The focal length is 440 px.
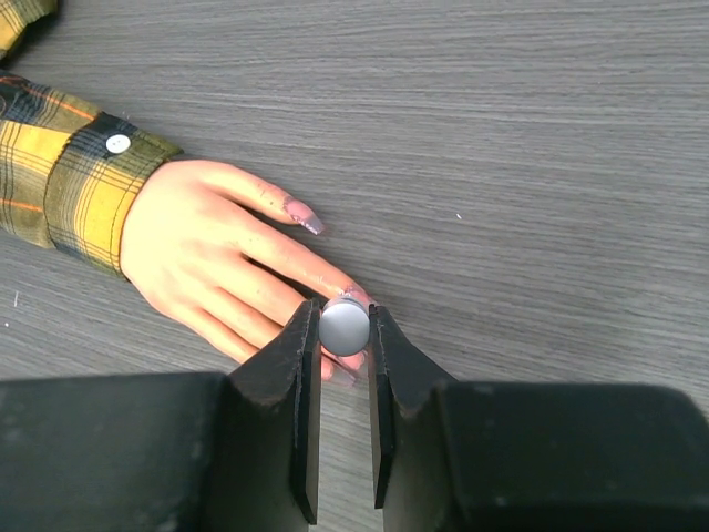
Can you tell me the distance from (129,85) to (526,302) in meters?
0.297

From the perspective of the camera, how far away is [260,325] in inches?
8.05

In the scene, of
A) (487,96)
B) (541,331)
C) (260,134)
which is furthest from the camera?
(260,134)

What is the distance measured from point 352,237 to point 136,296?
5.37 inches

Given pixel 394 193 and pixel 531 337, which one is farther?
pixel 394 193

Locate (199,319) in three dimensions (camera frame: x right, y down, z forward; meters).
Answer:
(-0.078, 0.027, 0.216)

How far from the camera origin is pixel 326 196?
0.231 metres

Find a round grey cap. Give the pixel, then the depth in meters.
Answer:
(345, 328), 0.128 meters

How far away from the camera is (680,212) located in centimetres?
17.7

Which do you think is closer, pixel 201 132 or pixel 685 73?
pixel 685 73

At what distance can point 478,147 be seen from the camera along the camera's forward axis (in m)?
0.211

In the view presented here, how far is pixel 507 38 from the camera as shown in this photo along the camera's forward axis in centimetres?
22.1

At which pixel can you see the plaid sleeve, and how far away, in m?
[78, 166], 0.233 m

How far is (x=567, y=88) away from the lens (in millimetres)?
205

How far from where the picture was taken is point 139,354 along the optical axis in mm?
244

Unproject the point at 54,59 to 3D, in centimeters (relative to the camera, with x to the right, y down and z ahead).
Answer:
(-23.8, -16.2, 33.8)

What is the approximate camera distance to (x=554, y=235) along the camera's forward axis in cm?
19.0

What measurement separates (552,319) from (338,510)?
0.408 feet

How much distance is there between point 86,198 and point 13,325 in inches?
4.76
